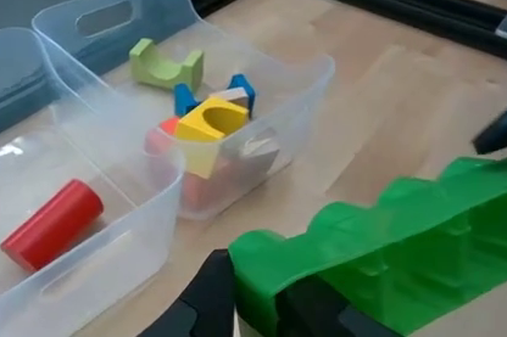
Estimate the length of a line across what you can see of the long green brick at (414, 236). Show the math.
True span: about 4.0 cm
Opposite edges: (395, 182), (442, 313)
Apparent span = sqrt((442 - 395)^2 + (313 - 182)^2) = 139 px
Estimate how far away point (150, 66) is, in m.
0.36
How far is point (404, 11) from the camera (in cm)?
47.1
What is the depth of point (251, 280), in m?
0.09
